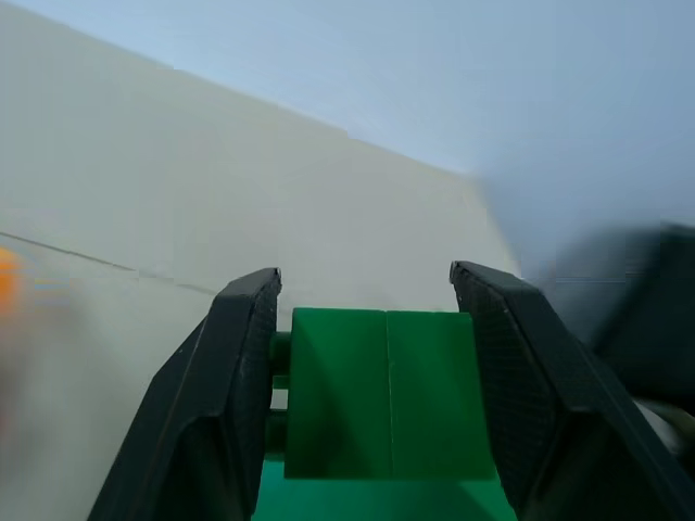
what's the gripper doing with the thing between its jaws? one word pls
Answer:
Holding
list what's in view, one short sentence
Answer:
Two black gripper fingers, green block-like pieces between them, a pale tiled floor, a light bluish wall, a blurry orange thing at the left and a dark blurry shape at the right.
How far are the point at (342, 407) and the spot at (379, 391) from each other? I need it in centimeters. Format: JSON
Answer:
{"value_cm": 0.7}
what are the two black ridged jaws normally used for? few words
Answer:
gripping and holding objects
